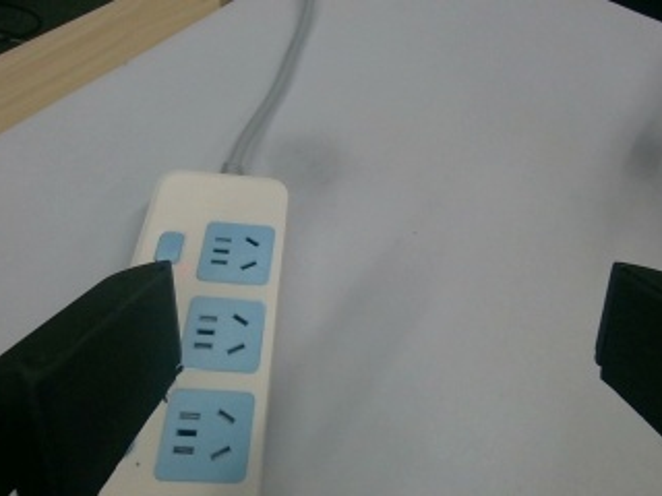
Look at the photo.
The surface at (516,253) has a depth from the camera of 276 mm.
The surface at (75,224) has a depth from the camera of 257 mm.
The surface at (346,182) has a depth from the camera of 292 mm.
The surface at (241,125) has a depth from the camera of 309 mm.
